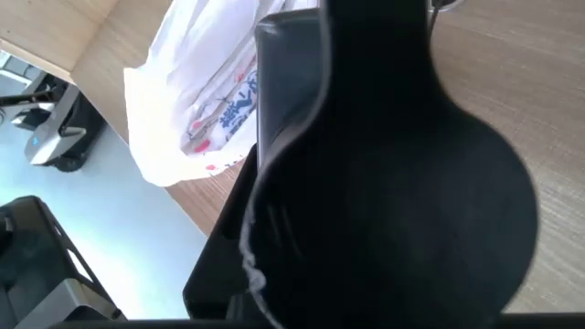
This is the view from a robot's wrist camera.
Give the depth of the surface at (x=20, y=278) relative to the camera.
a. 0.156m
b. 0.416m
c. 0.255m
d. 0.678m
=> b. 0.416m
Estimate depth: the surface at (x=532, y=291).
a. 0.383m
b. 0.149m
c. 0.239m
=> c. 0.239m
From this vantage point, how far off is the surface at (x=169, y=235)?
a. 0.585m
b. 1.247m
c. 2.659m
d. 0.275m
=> b. 1.247m
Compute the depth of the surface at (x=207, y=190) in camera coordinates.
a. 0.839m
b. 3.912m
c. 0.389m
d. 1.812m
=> c. 0.389m
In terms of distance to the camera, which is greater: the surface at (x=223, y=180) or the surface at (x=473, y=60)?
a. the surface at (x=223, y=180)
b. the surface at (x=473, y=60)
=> a. the surface at (x=223, y=180)
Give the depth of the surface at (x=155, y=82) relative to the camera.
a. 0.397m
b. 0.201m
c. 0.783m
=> a. 0.397m
